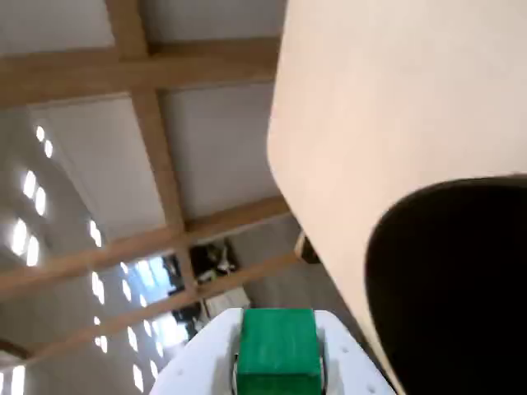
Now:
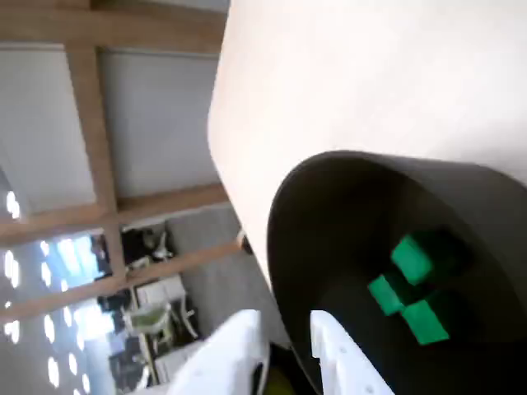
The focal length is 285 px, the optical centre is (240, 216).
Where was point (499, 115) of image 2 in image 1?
out of view
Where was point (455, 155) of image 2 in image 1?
out of view
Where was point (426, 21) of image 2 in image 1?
out of view
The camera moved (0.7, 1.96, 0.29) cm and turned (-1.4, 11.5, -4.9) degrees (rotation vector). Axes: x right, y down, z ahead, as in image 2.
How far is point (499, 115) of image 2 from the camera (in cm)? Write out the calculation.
Match in image 1: out of view, so can't triangulate
Depth by eye ≈ 14.1 cm
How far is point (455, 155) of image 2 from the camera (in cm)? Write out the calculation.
Match in image 1: out of view, so can't triangulate
Depth by eye ≈ 16.1 cm
